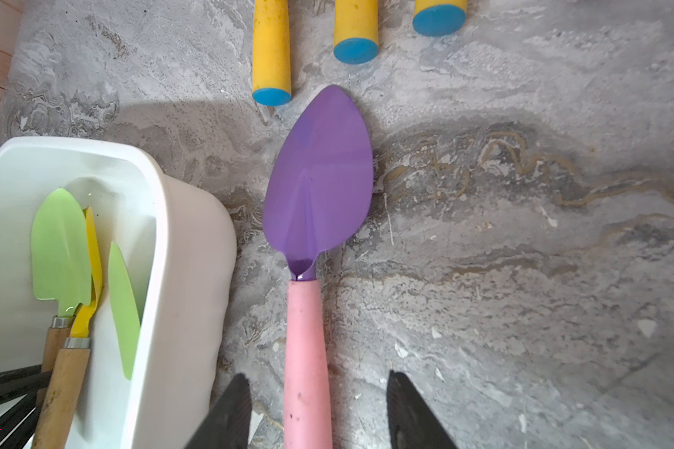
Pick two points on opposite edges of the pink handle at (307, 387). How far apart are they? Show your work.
Physical span ≈ 2.2 cm
Endpoints: (285, 388), (329, 387)
Span in pixels = sqrt((329 - 285)^2 + (388 - 387)^2) = 44 px
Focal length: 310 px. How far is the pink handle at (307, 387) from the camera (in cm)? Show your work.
Depth = focal length * physical span / span in pixels = 310 * 2.2 / 44 = 15.5 cm
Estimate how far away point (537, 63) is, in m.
0.15
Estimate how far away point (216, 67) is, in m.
0.25
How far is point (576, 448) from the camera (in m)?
0.12
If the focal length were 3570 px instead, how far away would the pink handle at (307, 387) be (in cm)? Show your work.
Depth = focal length * physical span / span in pixels = 3570 * 2.2 / 44 = 178.5 cm
